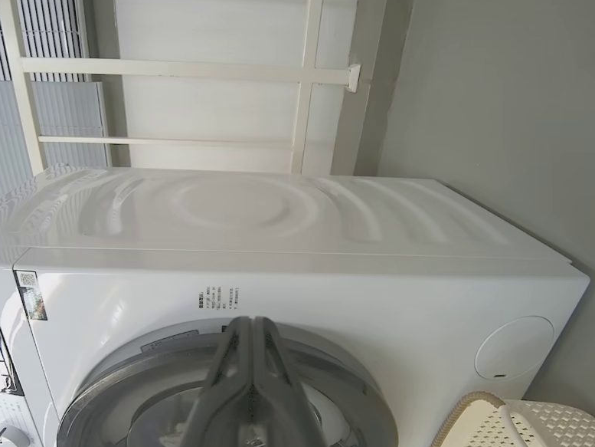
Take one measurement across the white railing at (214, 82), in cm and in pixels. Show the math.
True size ≈ 91.7 cm
Edges: (13, 82), (357, 82)
Apparent size = 357 - 13 = 344 px
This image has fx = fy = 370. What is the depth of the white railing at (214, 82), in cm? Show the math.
Distance from the camera = focal length * true size / apparent size = 370 * 91.7 / 344 = 98.6 cm
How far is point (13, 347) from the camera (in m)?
0.450
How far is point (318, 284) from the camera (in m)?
0.412
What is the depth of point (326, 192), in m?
0.633
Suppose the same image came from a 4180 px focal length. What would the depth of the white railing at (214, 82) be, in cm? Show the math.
Distance from the camera = focal length * true size / apparent size = 4180 * 91.7 / 344 = 1114.3 cm
